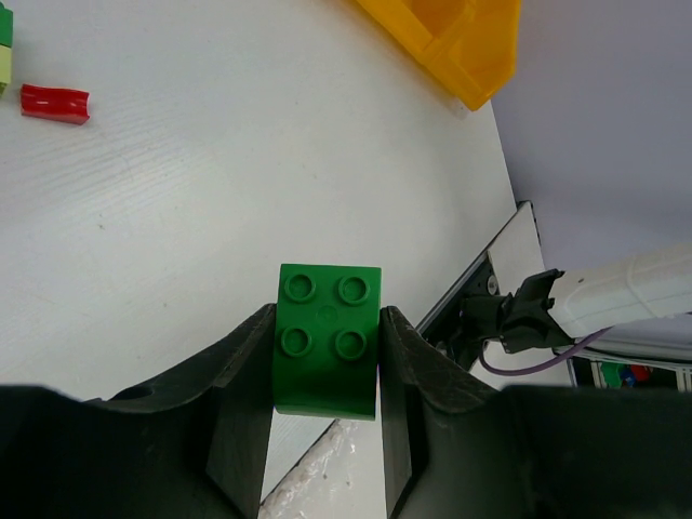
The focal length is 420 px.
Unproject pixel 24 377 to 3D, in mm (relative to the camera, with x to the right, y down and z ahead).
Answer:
(-186, 66, 244)

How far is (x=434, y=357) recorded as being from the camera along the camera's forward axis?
96 millimetres

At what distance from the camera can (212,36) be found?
12.88 inches

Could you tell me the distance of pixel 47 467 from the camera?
38 millimetres

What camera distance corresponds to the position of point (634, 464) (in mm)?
30

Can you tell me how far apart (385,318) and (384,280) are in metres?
0.35

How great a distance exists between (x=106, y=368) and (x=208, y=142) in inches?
7.02

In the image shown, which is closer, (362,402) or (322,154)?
(362,402)

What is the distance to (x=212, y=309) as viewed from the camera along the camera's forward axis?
0.33 meters

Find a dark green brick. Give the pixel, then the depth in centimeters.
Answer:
(327, 350), 12.7 centimeters

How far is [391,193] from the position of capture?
48.4 centimetres

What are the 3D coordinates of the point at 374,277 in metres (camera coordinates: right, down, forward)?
(0.010, 0.003, 0.128)

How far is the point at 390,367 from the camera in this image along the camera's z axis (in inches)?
4.06

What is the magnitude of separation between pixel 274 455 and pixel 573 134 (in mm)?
636

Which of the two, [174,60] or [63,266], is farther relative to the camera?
[174,60]

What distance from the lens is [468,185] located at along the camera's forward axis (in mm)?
607

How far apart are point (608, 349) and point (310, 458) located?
647 mm

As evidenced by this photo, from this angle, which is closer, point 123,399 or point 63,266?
point 123,399
